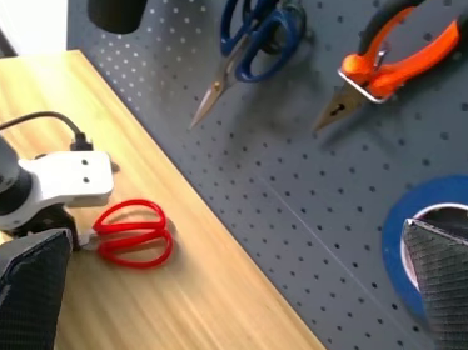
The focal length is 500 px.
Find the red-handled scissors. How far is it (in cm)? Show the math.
Location: (110, 236)
Opposite edges: (100, 216), (172, 252)
Span in the image = sqrt((172 - 100)**2 + (252 - 216)**2) = 80 px
True span ~ 9.6 cm
Distance = focal length * true span / span in the image = 500 * 9.6 / 80 = 60.0 cm
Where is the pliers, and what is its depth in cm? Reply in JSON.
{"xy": [369, 80], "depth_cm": 34.0}
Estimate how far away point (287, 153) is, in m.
0.47
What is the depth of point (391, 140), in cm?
36.4
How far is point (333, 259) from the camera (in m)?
0.47
